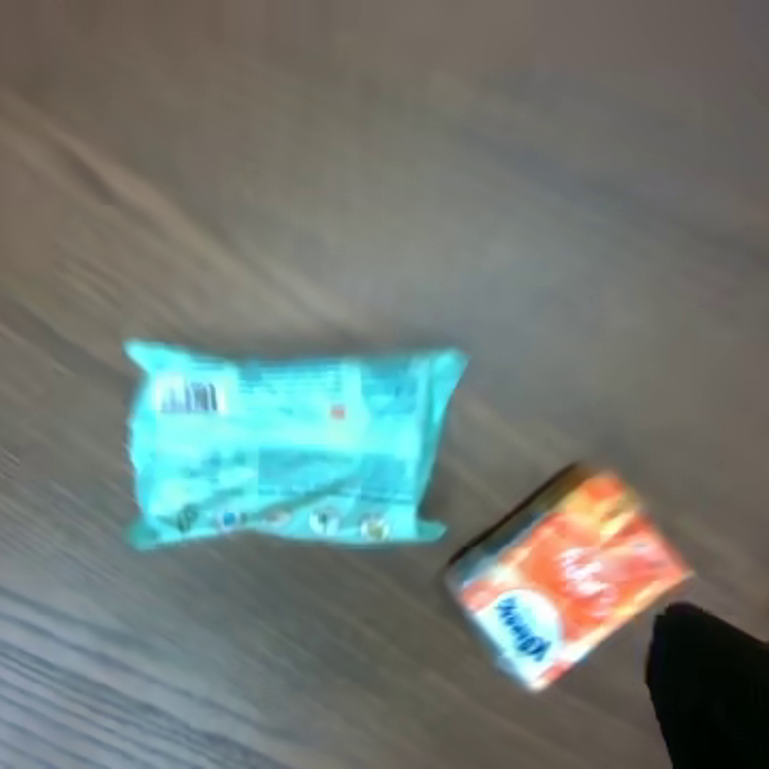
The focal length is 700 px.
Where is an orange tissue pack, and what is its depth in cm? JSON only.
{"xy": [571, 567], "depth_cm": 26.2}
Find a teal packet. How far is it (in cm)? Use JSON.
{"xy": [280, 449], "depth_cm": 26.7}
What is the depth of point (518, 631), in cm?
26.1
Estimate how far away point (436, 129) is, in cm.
28.7
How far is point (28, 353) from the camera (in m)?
0.293
